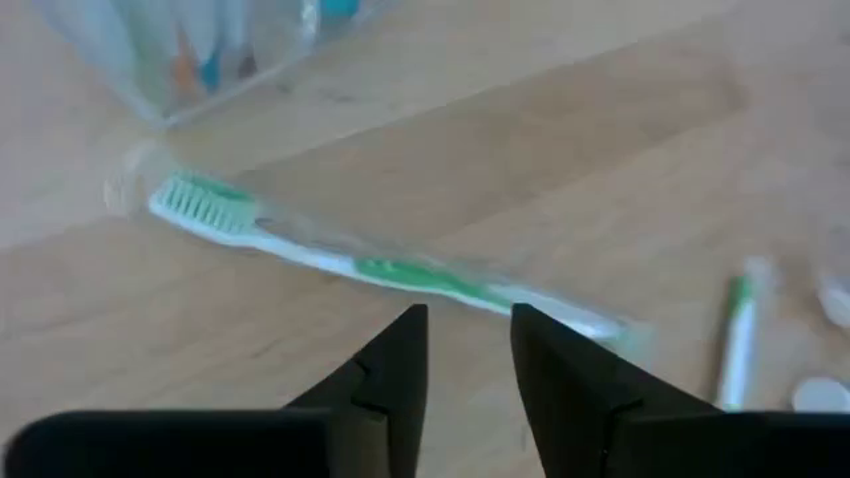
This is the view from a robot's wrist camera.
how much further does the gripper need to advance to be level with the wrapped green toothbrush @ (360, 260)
4.2 cm from the fingertips.
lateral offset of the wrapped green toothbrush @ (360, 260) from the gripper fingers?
For the wrapped green toothbrush @ (360, 260): 3.4 cm to the left.
